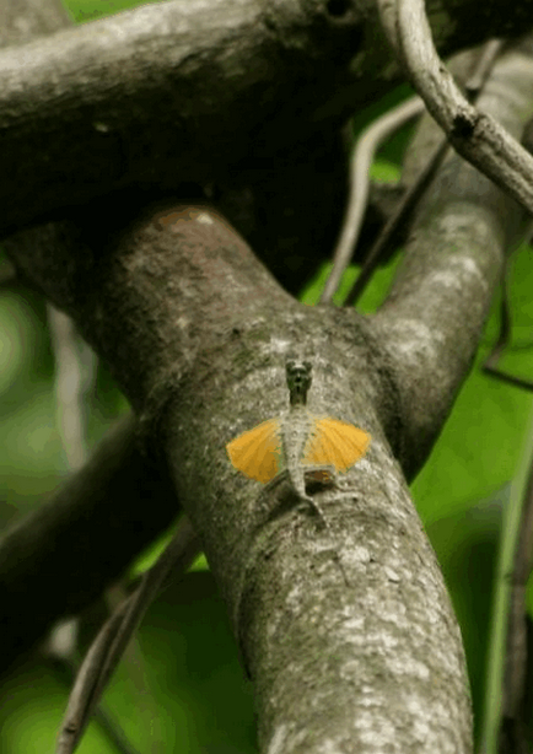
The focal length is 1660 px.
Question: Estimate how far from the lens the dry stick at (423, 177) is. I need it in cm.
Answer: 78.6 centimeters

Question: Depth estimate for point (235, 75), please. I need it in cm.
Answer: 71.4 centimeters

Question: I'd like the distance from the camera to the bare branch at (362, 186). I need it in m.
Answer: 0.836 meters

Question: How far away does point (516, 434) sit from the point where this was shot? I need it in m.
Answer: 0.873 meters

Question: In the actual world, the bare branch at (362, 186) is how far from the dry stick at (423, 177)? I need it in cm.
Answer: 5.6 centimeters

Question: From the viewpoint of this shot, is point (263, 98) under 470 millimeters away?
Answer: No

